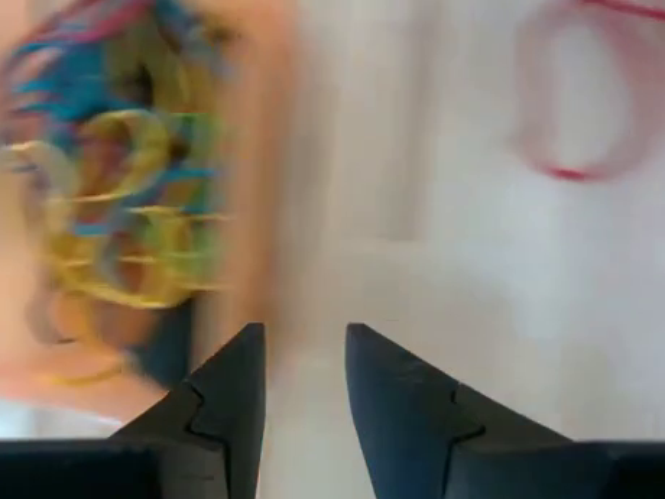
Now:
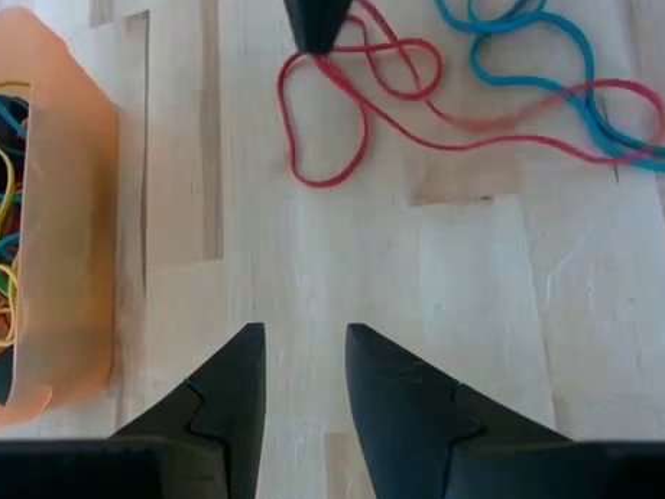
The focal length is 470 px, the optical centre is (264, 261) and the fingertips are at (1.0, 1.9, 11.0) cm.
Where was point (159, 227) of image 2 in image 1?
[338, 188]
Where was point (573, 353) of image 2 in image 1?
out of view
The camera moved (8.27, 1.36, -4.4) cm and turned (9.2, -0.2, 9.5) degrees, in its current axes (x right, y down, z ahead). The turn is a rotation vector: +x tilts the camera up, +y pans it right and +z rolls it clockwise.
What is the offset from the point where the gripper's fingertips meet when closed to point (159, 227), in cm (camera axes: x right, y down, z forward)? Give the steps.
Match in image 1: (338, 188)
Lens distortion: small
With the camera's turn undone = (338, 188) rotated by (-9.2, 0.2, -9.5) degrees = (332, 253)
Disparity in x = 332 − 159 = 173 px
Pixels from centre = 332 − 264 = 68 px
Depth = (focal length × move right − pixels from centre × move ahead) ÷ disparity = (470 × 8.27 − 68 × (-4.4)) ÷ 173 = (3886.9 − (-299.2)) ÷ 173 = 4186.1 ÷ 173 = 24.2 cm
Right of the camera = (x − centre x) × depth ÷ focal length = (159 − 264) × 24.2 ÷ 470 = -5.4 cm
Down from the camera = (y − centre y) × depth ÷ focal length = (227 − 261) × 24.2 ÷ 470 = -1.8 cm
From the fingertips = (right, down, depth) − fingertips = (-5.4, -1.8, 24.2) − (1.0, 1.9, 11.0) = (-6.4, -3.7, 13.2) cm
Between the fingers? no
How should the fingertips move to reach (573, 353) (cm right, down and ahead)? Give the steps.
Match in image 1: out of view, so can't triangulate
Depth by eye ≈ 17.2 cm
Right of the camera = (x − centre x) × depth ÷ focal length = (573 − 264) × 17.2 ÷ 470 = 11.3 cm
Down from the camera = (y − centre y) × depth ÷ focal length = (353 − 261) × 17.2 ÷ 470 = 3.4 cm
From the fingertips = (right, down, depth) − fingertips = (11.3, 3.4, 17.2) − (1.0, 1.9, 11.0) = (10.3, 1.5, 6.2) cm
Between the fingers? no
